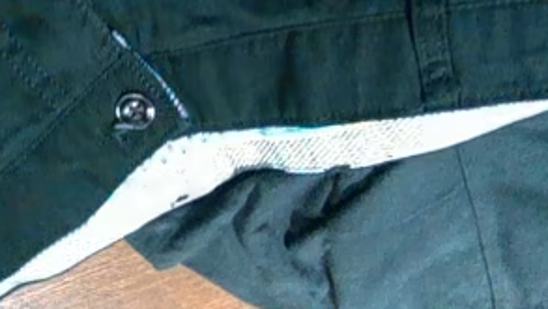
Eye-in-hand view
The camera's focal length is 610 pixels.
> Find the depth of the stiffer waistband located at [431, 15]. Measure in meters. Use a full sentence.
The stiffer waistband located at [431, 15] is at a depth of 0.227 m.
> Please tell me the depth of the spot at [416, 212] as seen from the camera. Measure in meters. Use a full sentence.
Along the camera's viewing axis, the spot at [416, 212] is 0.273 m out.
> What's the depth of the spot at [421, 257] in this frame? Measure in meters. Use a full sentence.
The spot at [421, 257] sits 0.292 m from the camera.
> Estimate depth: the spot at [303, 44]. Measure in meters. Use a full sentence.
The image puts the spot at [303, 44] at a depth of 0.233 m.
